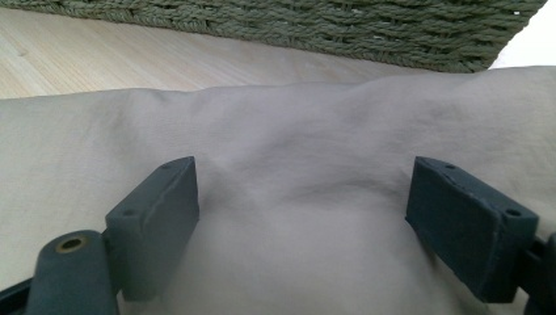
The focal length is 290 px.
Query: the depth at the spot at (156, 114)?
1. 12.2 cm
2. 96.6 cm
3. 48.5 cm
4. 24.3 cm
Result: 1.
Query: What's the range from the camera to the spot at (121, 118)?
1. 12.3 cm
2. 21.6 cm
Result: 1.
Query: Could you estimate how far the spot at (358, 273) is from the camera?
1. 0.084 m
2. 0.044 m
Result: 1.
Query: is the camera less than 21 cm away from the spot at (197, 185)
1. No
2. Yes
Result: 2.
